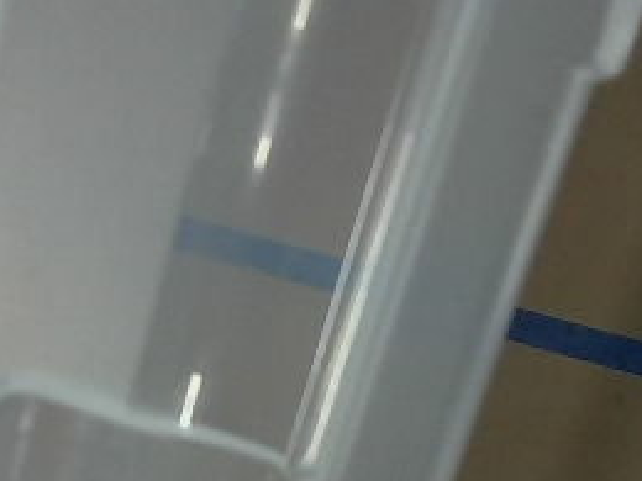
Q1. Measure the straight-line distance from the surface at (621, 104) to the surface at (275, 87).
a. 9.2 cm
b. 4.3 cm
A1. a. 9.2 cm

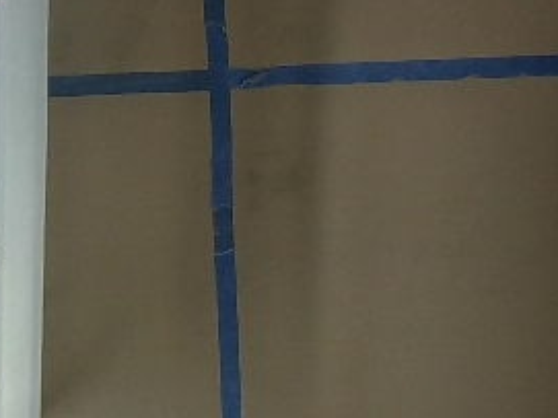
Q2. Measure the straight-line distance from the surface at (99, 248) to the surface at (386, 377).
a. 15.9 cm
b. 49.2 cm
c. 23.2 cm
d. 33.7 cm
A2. a. 15.9 cm

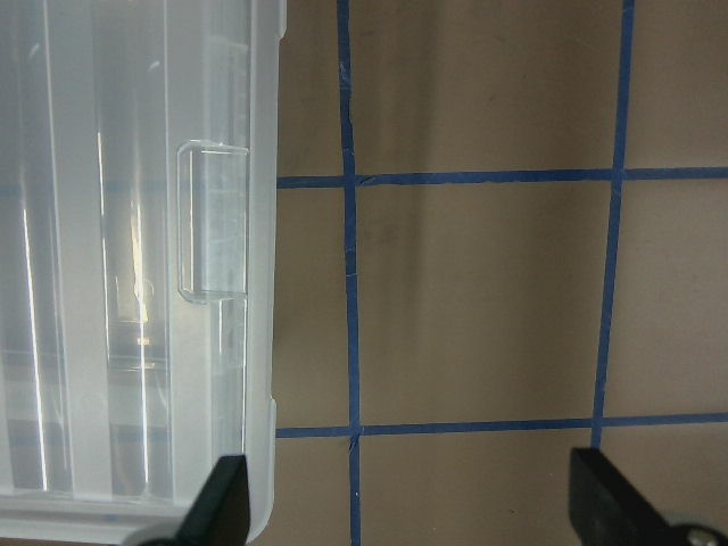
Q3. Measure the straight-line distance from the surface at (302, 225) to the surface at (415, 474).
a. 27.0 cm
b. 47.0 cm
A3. a. 27.0 cm

